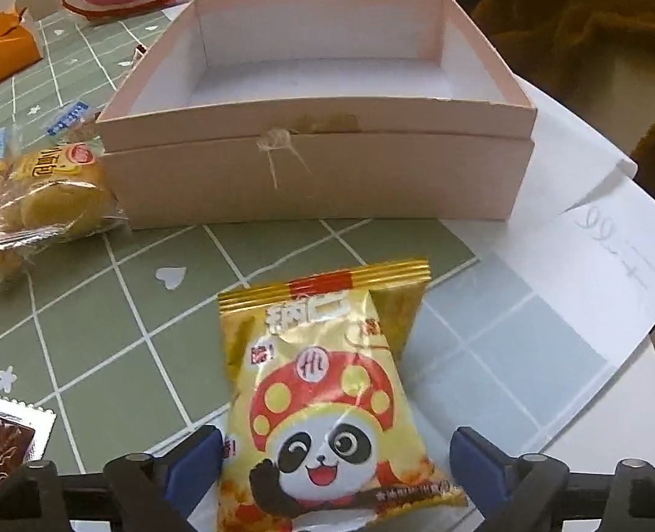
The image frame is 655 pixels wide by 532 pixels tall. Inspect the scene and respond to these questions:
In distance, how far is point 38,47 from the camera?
1.482 ft

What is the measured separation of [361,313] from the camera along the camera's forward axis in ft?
0.441

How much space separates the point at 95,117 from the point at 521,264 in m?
0.330

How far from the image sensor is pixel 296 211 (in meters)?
0.225

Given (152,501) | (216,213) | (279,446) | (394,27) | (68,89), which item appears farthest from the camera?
(68,89)

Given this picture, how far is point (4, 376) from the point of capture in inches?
7.01

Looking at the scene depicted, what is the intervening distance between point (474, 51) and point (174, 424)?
264 mm

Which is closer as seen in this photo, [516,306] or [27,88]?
[516,306]

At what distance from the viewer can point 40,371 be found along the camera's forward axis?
0.180 meters

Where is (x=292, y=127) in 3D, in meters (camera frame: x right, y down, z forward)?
(-0.015, -0.059, 0.189)

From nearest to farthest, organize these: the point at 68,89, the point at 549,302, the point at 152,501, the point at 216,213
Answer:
the point at 152,501, the point at 549,302, the point at 216,213, the point at 68,89

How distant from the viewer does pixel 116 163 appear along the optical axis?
199 mm

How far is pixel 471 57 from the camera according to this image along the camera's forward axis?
26.2cm

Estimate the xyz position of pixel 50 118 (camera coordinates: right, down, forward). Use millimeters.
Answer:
(-244, -139, 337)

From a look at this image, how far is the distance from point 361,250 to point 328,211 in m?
0.027

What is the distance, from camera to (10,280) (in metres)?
0.217

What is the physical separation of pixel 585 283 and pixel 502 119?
0.091 meters

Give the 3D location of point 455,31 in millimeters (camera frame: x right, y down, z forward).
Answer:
(91, -175, 295)

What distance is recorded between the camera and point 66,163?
21.6cm

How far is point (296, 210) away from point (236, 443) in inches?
5.17

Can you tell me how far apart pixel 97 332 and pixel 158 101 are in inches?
5.77

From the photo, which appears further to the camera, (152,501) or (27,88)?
(27,88)

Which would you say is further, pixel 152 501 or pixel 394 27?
pixel 394 27
